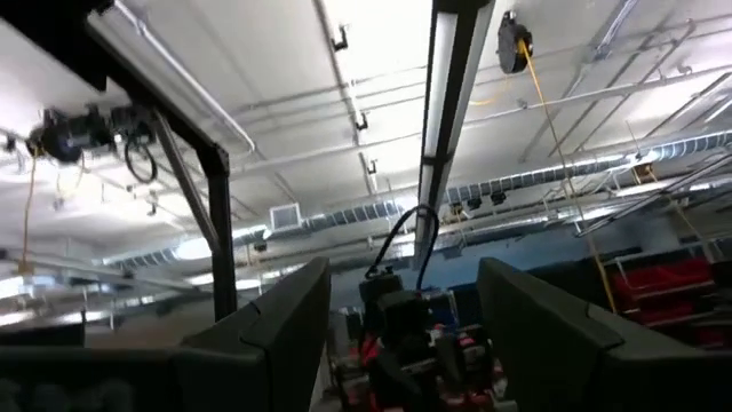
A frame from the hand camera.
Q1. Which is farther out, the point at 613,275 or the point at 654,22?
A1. point at 613,275

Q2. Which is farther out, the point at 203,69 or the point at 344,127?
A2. point at 344,127

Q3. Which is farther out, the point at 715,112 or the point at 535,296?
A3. point at 715,112

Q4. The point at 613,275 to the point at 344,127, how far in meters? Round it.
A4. 3.6

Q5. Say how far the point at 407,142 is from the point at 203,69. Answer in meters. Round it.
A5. 1.9

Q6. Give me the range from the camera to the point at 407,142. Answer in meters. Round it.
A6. 3.5

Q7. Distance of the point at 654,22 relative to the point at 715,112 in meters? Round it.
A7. 2.1

